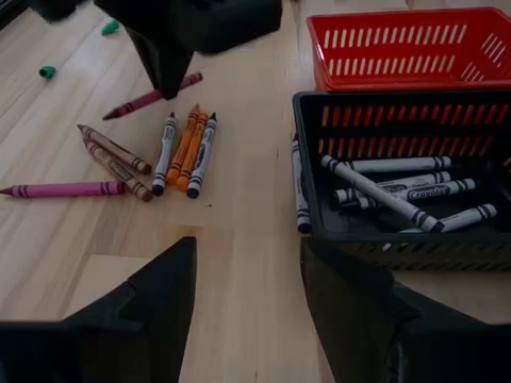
Operator: Quick check: is the brown crayon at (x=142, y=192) left or right of the hand in the frame?
Robot: left
Operator: To get the brown crayon over to the black basket at (x=492, y=128), would it have to go right or left in the image?
Robot: right
Operator: In the photo, which way is away from the black basket at (x=492, y=128) for the gripper, vertically speaking?
Robot: down
Operator: If the robot picked up the black basket at (x=492, y=128), which way would it have to carry it in the image to reach the brown crayon, down or up?
Robot: down
